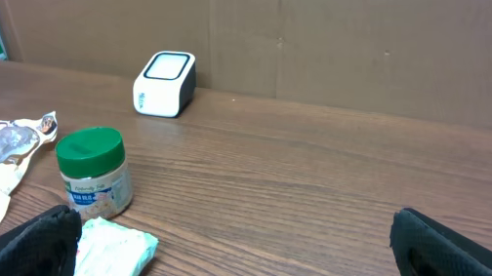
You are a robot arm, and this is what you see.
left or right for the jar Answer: For the jar, it's left.
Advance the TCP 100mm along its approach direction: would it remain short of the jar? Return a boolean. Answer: True
